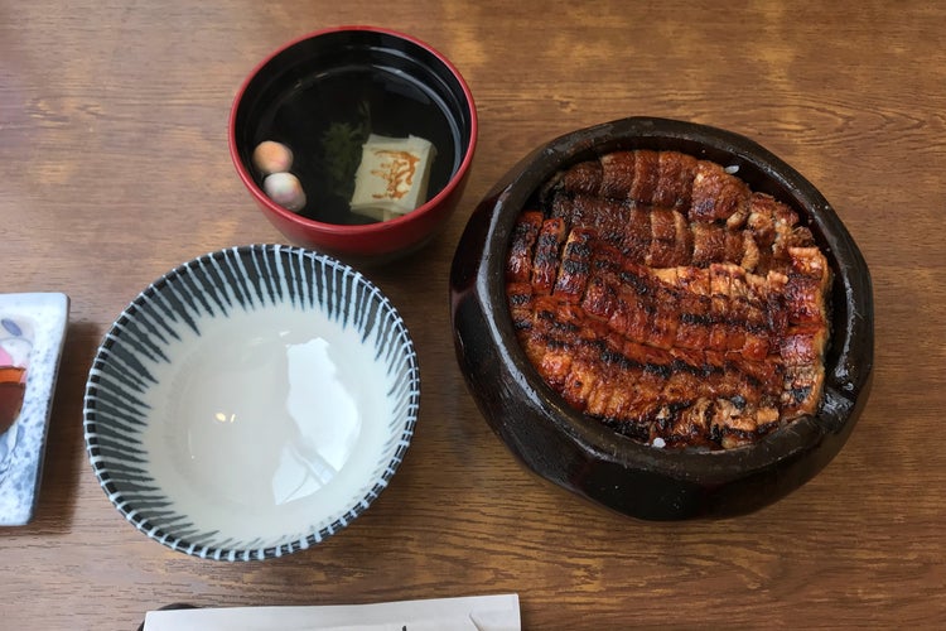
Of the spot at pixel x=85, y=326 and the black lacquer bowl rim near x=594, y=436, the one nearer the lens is the black lacquer bowl rim near x=594, y=436.
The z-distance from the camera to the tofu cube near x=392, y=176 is 40 centimeters.
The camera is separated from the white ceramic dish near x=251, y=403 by 39 centimeters.
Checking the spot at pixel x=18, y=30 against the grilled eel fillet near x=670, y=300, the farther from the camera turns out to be the spot at pixel x=18, y=30.
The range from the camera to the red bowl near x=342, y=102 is 42 centimeters.
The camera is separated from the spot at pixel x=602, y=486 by 33 centimeters.
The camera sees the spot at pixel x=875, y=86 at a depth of 47 centimeters.
